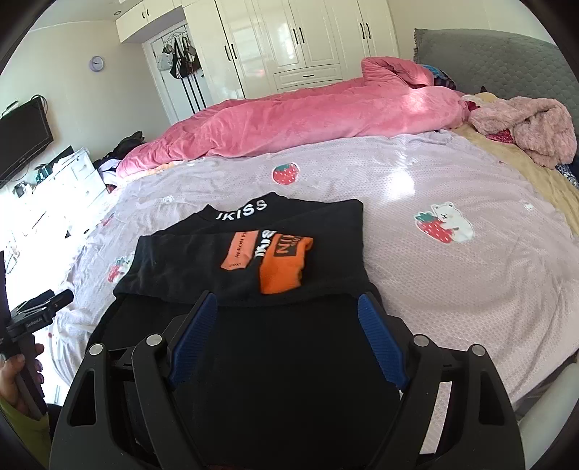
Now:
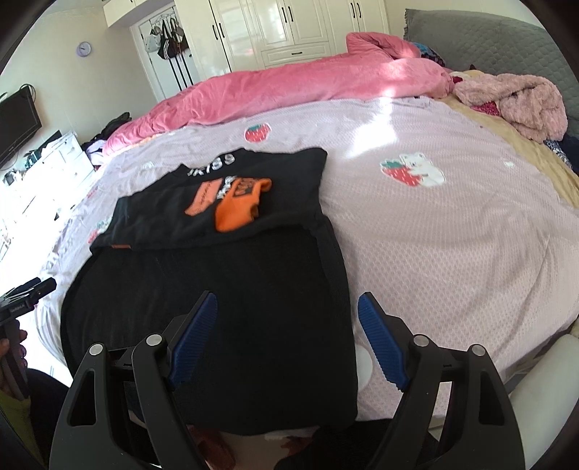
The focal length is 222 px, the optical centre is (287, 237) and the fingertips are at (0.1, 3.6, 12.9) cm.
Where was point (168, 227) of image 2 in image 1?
[205, 284]
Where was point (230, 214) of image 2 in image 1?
[274, 277]
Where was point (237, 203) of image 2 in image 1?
[281, 264]
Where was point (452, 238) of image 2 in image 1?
[482, 298]
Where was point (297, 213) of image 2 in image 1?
[345, 282]
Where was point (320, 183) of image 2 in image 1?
[362, 245]
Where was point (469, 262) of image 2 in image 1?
[495, 322]
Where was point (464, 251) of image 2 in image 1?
[492, 312]
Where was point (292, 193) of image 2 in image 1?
[336, 255]
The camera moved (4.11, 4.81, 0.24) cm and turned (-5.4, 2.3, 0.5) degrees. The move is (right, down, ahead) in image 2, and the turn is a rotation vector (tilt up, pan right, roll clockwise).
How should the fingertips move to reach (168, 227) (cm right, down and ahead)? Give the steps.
In image 1: (205, 284)
Lens distortion: too large to triangulate
Depth ≈ 26.4 cm
Right of the camera ≈ -15.9 cm
Down from the camera ≈ -1.4 cm
Offset = (right, down, depth) - fingertips = (-15.9, -1.4, 26.4) - (0.1, 3.6, 12.9) = (-16.0, -5.0, 13.5) cm
Between the fingers? no
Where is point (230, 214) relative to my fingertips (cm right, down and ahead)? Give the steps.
In image 1: (274, 277)
Lens distortion: small
With the camera's turn undone = (274, 277) rotated by (5.4, -2.3, -0.5) degrees = (265, 256)
Disparity in y = 256 - 214 = 42 px
Pixels from centre = 256 - 237 = 19 px
Depth = (focal length * move down - pixels from centre * move ahead) / disparity = (222 * 4.81 - 19 * 0.24) / 42 = (1067.82 - 4.56) / 42 = 1063.26 / 42 = 25.3 cm
Right of the camera ≈ -6.7 cm
Down from the camera ≈ -2.7 cm
Offset = (right, down, depth) - fingertips = (-6.7, -2.7, 25.3) - (0.1, 3.6, 12.9) = (-6.8, -6.3, 12.4) cm
Between the fingers? no
